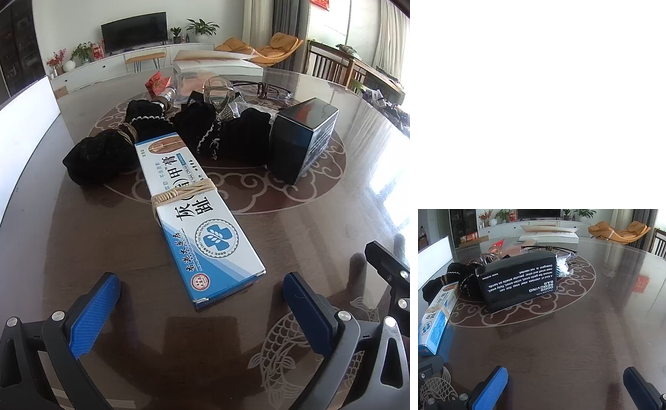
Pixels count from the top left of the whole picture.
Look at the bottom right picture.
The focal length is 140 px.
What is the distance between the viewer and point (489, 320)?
172 millimetres

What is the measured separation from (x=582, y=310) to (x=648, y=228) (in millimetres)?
2189

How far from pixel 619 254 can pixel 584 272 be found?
235 millimetres

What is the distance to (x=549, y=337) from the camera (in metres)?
0.147

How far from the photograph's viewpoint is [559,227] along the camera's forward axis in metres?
0.483

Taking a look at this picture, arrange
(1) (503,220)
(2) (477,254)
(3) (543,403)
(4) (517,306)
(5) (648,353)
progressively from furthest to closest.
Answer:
(1) (503,220) > (2) (477,254) > (4) (517,306) > (5) (648,353) > (3) (543,403)

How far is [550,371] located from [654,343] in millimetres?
136

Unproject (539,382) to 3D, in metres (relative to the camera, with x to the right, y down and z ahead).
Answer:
(-0.004, 0.064, 0.109)

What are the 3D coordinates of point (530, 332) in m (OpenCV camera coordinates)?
(-0.014, 0.026, 0.153)

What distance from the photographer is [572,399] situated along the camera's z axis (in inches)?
3.75

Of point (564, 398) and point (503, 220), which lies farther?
point (503, 220)

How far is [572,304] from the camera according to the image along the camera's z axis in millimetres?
187

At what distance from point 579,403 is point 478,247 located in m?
0.628

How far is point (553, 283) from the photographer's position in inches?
7.76

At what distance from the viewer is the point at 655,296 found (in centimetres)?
20.7

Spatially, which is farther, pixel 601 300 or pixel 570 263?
pixel 570 263

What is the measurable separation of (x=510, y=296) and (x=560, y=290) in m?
0.081

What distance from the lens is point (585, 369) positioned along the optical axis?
0.380ft

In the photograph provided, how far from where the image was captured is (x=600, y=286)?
0.733ft

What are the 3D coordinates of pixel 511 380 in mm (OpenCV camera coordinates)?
(-30, 64, 112)

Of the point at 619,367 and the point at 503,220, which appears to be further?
the point at 503,220

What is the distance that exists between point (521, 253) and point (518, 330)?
0.233 m

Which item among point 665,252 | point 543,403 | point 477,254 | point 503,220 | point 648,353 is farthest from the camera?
point 503,220
